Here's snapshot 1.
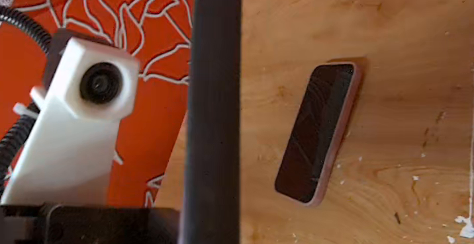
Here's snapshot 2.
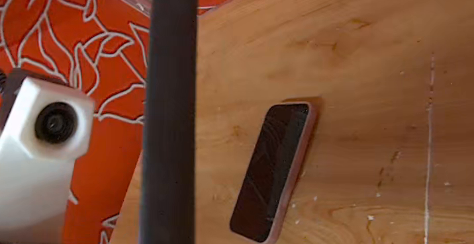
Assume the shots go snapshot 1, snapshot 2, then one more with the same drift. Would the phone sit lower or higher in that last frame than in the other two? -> lower
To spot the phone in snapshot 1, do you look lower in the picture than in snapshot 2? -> no
